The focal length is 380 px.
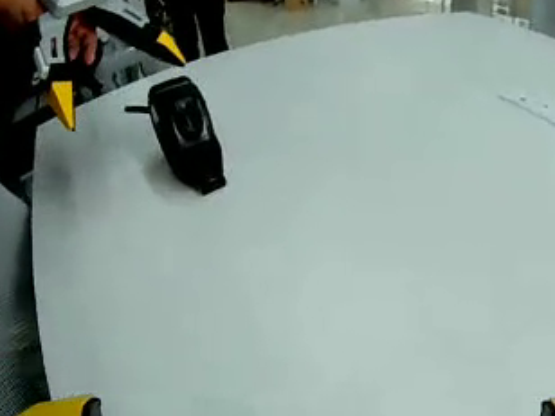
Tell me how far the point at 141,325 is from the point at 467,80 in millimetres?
465

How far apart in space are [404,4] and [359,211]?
377.8 cm

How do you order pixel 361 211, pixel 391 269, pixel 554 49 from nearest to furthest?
pixel 391 269, pixel 361 211, pixel 554 49

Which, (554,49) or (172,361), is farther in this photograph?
(554,49)

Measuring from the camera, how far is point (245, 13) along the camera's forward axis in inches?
135.91

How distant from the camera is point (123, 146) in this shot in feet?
1.35

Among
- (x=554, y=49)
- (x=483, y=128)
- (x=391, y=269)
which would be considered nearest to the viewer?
(x=391, y=269)

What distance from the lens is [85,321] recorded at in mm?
233

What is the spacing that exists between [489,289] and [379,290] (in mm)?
71

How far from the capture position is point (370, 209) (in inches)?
10.92

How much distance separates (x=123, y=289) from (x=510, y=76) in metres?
0.53

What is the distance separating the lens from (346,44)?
1.881 feet

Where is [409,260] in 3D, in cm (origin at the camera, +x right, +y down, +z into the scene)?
(8.6, 3.4, 23.6)

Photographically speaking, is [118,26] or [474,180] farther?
[118,26]

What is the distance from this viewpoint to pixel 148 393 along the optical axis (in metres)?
0.19

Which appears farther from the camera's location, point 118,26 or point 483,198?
point 118,26

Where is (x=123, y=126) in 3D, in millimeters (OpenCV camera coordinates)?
(-200, -103, 456)

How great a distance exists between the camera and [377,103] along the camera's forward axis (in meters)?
0.40

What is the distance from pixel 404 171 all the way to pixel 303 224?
101 mm

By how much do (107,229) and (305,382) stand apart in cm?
21.2

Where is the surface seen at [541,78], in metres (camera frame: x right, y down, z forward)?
(0.378, -0.194, 0.435)

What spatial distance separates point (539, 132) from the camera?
33.2cm

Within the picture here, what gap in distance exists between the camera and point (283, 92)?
0.45 metres
